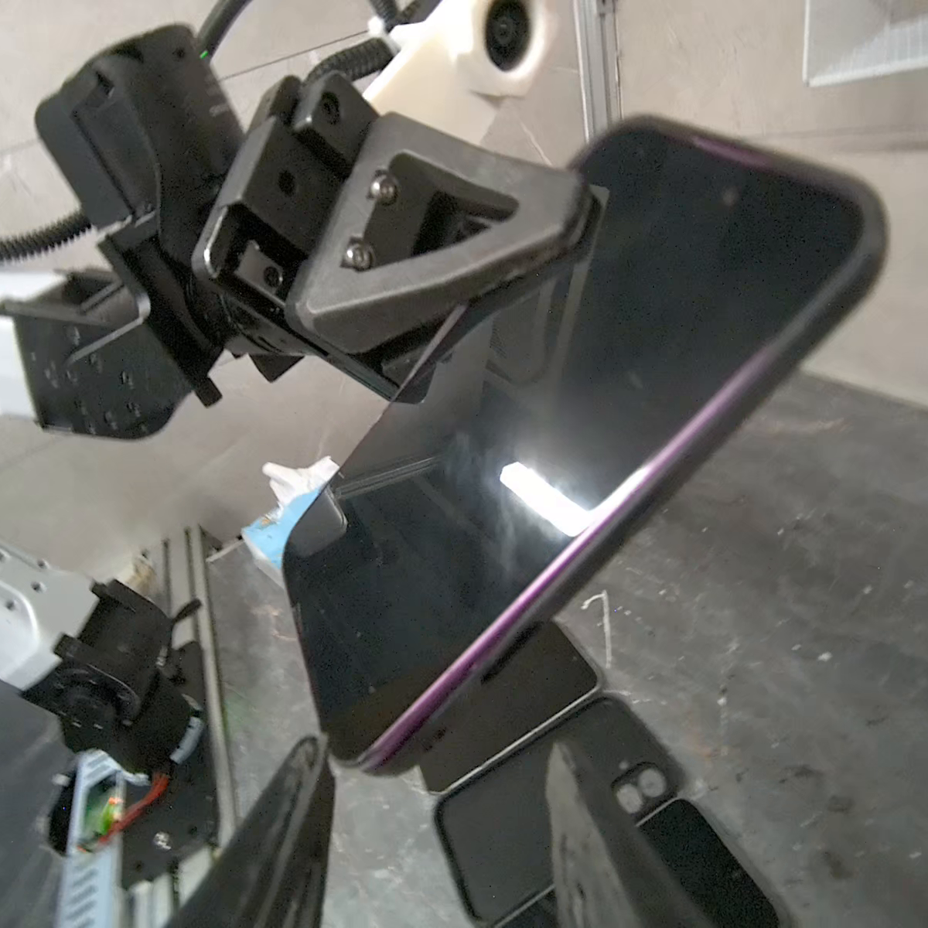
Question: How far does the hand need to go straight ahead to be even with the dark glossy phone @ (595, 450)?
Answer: I'd say 1 inch.

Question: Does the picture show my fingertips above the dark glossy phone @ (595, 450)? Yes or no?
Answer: No.

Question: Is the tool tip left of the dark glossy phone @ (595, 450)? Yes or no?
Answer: yes

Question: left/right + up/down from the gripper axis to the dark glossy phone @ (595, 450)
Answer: Shift 0.028 m right and 0.047 m up.

